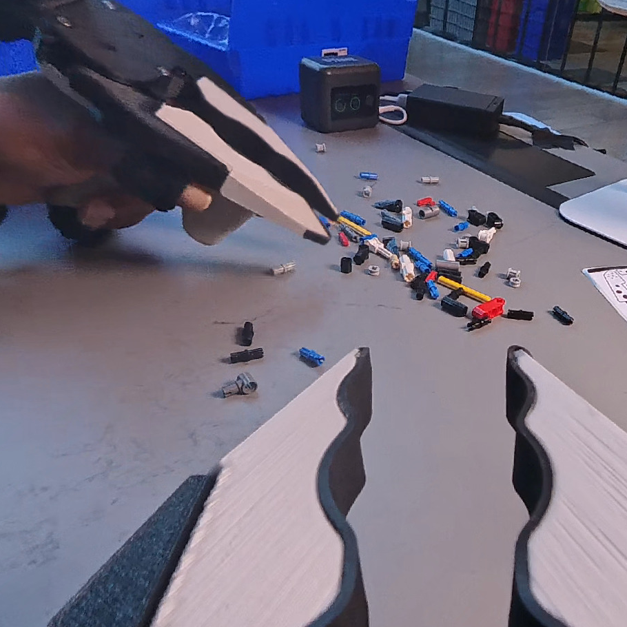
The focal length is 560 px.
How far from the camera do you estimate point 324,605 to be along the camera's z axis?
0.221ft

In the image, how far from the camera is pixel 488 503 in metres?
0.213

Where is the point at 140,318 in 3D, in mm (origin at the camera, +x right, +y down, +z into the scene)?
(-88, 7, 337)

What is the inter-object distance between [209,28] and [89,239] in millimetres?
450

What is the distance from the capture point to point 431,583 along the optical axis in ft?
0.606

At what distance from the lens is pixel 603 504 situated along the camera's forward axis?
0.247ft

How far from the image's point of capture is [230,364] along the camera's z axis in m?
0.301

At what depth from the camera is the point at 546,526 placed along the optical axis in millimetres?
73

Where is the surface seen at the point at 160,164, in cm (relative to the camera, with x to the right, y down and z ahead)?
(-7.1, -7.2, 33.1)

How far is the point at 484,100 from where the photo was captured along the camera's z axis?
0.653 meters

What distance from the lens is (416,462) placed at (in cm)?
23.5

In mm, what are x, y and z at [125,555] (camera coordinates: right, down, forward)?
(-25, 35, 82)

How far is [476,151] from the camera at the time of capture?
0.597 meters
